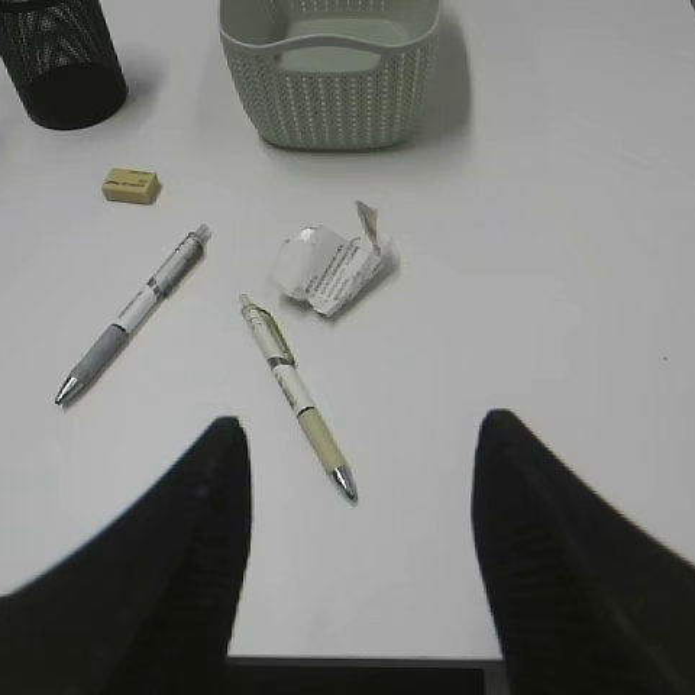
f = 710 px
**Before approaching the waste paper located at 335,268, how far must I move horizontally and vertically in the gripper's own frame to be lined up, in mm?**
13 millimeters left / 75 millimeters down

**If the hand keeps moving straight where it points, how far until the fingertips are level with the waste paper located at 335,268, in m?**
0.301 meters

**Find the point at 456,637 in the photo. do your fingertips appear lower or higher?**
higher

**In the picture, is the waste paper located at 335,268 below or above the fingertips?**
above

